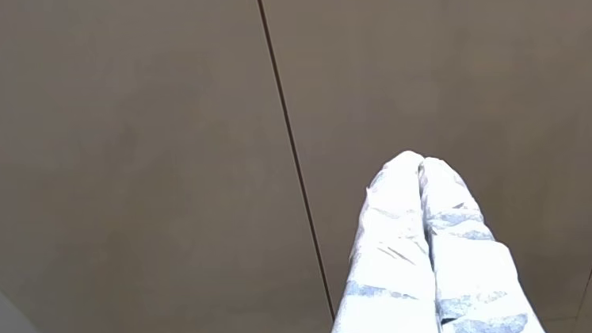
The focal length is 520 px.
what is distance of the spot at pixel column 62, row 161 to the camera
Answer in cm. 71.5
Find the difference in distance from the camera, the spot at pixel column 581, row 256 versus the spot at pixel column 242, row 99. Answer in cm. 14.3
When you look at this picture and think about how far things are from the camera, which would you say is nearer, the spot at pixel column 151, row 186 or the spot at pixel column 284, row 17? spot at pixel column 284, row 17
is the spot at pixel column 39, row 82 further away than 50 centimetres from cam Yes
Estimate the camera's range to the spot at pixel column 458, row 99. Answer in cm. 62.3
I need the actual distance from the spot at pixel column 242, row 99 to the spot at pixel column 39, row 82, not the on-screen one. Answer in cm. 22.9
